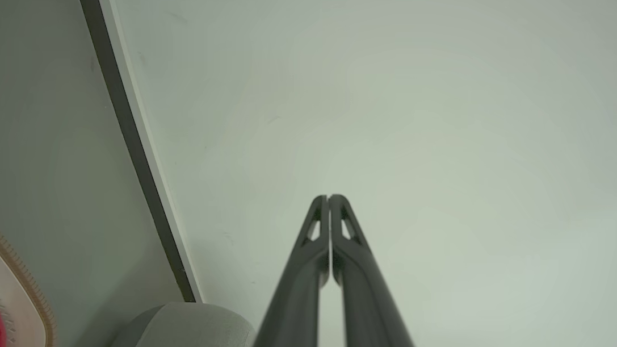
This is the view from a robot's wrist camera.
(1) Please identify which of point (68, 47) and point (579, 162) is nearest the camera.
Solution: Point (68, 47).
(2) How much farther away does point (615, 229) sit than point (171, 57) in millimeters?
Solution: Roughly 102 mm.
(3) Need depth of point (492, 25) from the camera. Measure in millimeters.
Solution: Roughly 521 mm.
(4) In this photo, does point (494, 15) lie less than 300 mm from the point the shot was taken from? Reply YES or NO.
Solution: NO.
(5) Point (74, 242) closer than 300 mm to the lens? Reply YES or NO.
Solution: NO.
